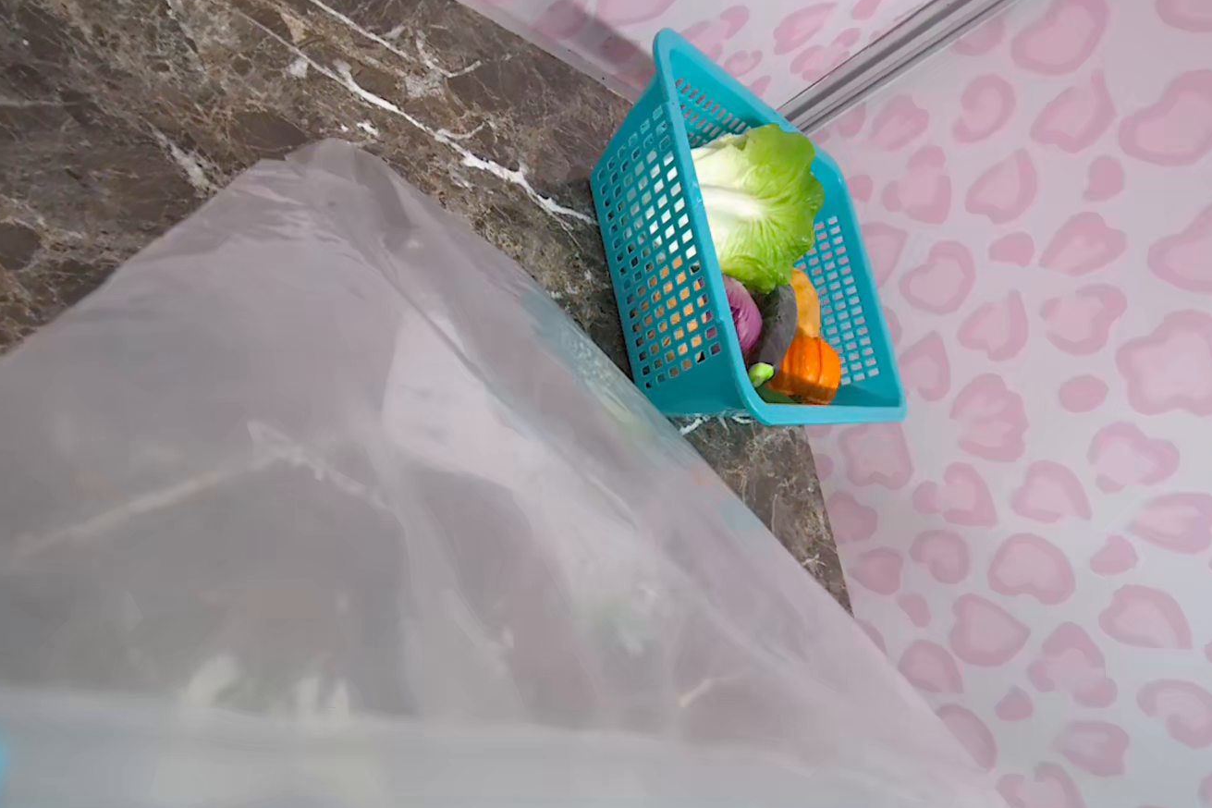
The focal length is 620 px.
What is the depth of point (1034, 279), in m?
0.619
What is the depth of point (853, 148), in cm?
71.8
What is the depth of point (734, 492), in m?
0.557
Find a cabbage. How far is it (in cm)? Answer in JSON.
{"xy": [759, 183], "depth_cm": 50.0}
